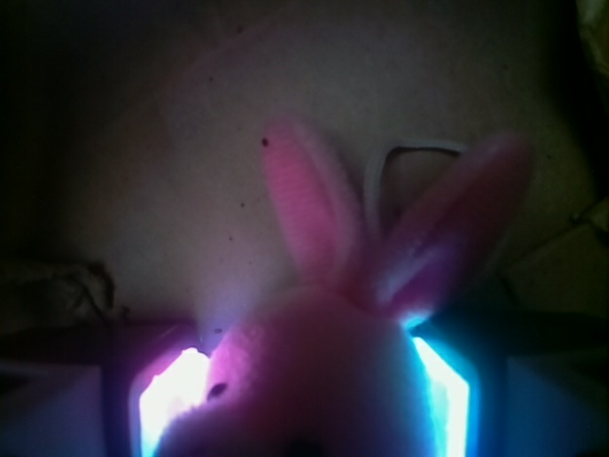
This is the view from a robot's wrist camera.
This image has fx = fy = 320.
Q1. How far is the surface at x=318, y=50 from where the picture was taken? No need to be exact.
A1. 7 centimeters

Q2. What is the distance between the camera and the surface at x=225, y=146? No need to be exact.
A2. 7 centimeters

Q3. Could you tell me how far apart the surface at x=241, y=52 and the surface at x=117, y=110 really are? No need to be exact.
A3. 3 centimeters

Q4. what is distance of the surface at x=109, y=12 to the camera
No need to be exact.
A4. 7 centimeters

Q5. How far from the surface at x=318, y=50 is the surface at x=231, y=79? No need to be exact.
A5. 2 centimeters

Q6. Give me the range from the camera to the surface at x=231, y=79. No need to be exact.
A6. 7 centimeters

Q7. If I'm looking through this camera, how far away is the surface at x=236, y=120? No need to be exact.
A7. 7 centimeters

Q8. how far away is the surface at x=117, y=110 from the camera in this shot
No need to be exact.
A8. 7 centimeters

